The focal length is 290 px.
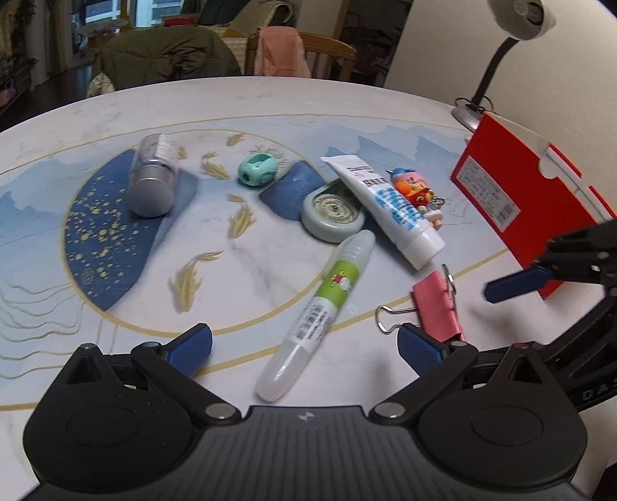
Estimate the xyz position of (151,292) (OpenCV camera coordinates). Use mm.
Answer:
(-99, 23, 166)

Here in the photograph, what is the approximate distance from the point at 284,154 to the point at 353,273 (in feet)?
0.552

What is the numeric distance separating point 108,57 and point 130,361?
1118 millimetres

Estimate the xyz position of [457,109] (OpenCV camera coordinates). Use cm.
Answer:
(38.3, -37.2, 58.4)

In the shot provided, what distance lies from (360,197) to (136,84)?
41.73 inches

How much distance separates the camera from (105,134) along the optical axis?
0.266m

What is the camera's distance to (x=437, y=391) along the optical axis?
0.213ft

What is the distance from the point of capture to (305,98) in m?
0.415

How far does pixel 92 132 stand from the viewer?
26.7 centimetres

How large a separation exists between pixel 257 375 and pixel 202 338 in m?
0.043

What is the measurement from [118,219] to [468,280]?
0.303m

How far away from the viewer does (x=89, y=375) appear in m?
0.072

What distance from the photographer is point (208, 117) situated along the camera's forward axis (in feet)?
1.047

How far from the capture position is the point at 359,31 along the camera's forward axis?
3089 mm

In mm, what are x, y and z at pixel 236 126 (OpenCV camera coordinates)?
(-83, -157, 315)

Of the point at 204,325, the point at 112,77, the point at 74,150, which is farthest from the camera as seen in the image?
the point at 112,77

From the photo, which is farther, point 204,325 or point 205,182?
point 205,182

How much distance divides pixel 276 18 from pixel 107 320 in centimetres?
206.4

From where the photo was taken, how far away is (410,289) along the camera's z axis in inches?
8.30

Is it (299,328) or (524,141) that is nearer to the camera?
(299,328)

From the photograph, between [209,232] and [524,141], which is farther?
[524,141]

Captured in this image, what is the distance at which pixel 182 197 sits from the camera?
224 mm

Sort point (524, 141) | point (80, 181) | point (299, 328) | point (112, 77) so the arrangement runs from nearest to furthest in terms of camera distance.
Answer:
1. point (299, 328)
2. point (80, 181)
3. point (524, 141)
4. point (112, 77)
